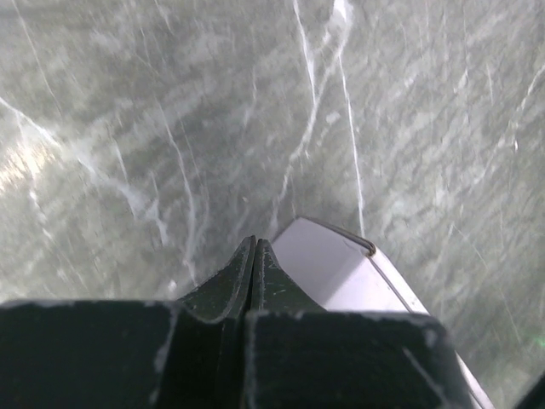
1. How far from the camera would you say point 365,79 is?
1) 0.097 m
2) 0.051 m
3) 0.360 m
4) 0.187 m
4
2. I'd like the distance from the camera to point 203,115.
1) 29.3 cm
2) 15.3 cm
2
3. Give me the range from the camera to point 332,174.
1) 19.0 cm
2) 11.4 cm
1
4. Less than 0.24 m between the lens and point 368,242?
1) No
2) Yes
2
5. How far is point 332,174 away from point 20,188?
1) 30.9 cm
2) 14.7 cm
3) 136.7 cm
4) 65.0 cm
2
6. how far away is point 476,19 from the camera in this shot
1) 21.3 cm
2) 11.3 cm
1
